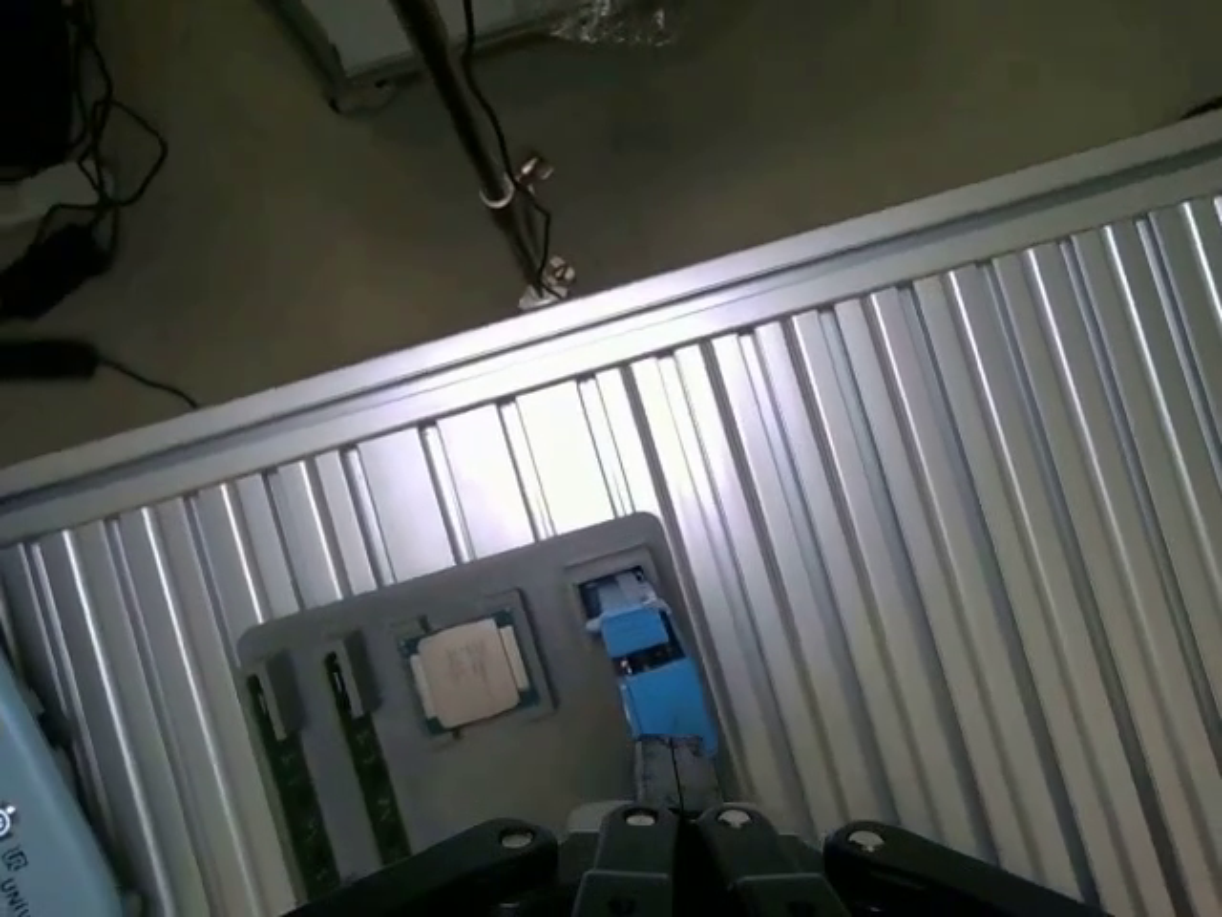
Do you know how wide the processor chip is, in inches? Just the number. -> 1.9
Determine the distance from the tray seen at (573, 554) to the ribbed tabletop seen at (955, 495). Report lengths in inches. Just the number. -> 7.2
